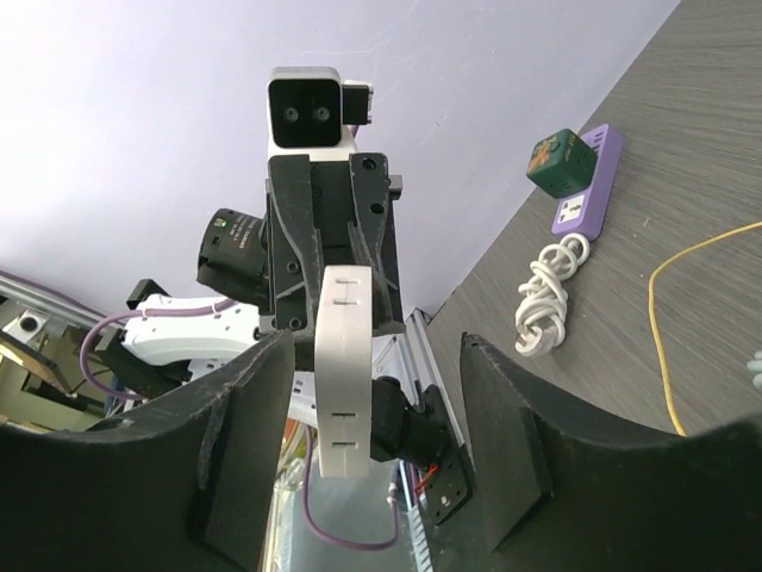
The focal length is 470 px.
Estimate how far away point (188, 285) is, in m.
0.814
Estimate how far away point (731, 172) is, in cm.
43.4
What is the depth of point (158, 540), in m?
0.068
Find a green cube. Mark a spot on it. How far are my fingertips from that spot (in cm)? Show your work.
Where the fingertips would meet: at (374, 342), depth ≈ 14.9 cm
Green cube: at (562, 163), depth ≈ 53.8 cm
Ahead = object depth - fingertip depth = 53.8 - 14.9 = 38.9 cm
Right of the fingertips ≈ 21.1 cm
Down from the fingertips ≈ -15.9 cm
Distance = √(ahead² + right² + down²) = √(38.9² + 21.1² + (-15.9)²) = 47.0 cm
